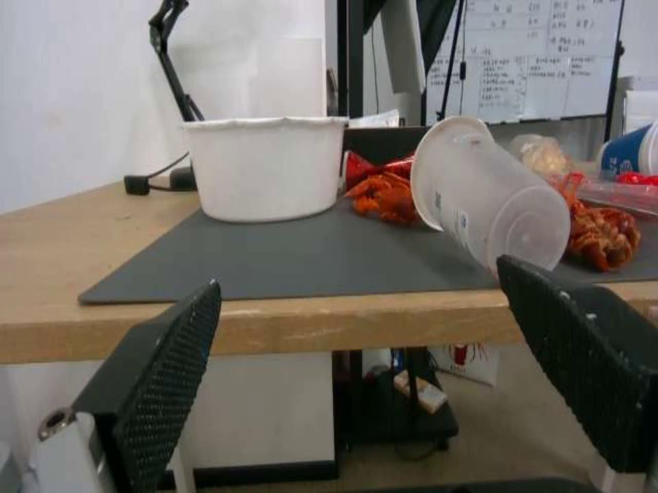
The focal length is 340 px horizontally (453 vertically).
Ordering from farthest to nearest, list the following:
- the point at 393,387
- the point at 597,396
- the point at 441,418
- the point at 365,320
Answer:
the point at 393,387 → the point at 441,418 → the point at 365,320 → the point at 597,396

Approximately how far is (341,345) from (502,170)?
0.150 meters

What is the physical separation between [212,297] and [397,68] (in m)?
1.554

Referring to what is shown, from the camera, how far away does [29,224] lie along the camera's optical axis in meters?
0.462

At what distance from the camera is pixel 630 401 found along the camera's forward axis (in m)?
0.067

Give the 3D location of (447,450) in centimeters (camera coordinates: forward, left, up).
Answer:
(114.9, -41.8, -52.1)

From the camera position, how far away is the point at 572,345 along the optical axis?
0.083 metres

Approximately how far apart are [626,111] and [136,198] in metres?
2.206

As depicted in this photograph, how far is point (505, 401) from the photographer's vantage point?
1.355 m

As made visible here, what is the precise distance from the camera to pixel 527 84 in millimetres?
2472

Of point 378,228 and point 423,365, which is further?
point 423,365

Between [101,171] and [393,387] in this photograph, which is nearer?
[101,171]

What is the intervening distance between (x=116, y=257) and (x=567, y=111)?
3.112m

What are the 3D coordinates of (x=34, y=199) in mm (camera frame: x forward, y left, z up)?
(865, 768, 102)

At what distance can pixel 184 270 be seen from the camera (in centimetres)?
28.7

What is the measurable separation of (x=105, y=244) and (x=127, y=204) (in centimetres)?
20.9

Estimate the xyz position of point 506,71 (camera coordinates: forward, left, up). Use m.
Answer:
(2.448, -1.333, 1.004)

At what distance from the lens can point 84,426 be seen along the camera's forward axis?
0.202ft

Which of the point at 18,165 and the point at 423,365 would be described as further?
the point at 423,365

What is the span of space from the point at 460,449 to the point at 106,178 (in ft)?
4.158

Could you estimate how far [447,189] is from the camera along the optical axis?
27.7cm

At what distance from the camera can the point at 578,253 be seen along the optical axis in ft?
0.867

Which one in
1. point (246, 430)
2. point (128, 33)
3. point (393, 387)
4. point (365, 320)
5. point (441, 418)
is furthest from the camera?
point (393, 387)
